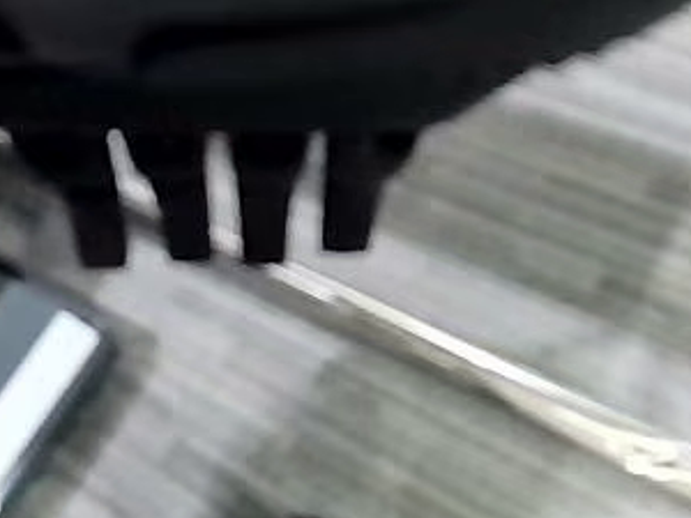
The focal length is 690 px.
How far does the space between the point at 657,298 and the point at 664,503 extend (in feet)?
0.52

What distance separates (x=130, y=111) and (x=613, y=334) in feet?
1.88

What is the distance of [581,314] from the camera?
592mm

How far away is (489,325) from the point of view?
596 mm

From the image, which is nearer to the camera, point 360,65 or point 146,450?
point 360,65

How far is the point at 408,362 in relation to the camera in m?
0.58

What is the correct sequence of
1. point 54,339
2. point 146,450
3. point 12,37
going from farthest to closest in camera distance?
point 146,450 → point 54,339 → point 12,37

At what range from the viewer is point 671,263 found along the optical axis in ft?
1.98

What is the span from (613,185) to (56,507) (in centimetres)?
54.0

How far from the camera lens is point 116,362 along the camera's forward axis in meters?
0.59

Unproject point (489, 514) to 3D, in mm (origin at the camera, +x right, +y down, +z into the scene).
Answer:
(104, 186, 524)

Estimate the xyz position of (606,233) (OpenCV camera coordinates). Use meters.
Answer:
(0.216, -0.021, 0.618)

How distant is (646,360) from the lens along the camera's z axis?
57.2 cm

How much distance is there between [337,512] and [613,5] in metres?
0.52

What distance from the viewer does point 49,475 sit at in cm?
55.4

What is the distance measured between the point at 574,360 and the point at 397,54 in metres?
0.56

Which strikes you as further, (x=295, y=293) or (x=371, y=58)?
(x=295, y=293)

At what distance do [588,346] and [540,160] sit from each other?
6.84 inches

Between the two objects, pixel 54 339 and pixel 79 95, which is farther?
pixel 54 339

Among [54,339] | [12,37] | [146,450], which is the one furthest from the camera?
[146,450]

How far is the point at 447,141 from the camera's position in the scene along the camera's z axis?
67.4 cm

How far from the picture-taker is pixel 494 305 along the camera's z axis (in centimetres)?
60.2

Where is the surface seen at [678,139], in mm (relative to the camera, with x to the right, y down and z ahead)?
(282, -102, 647)
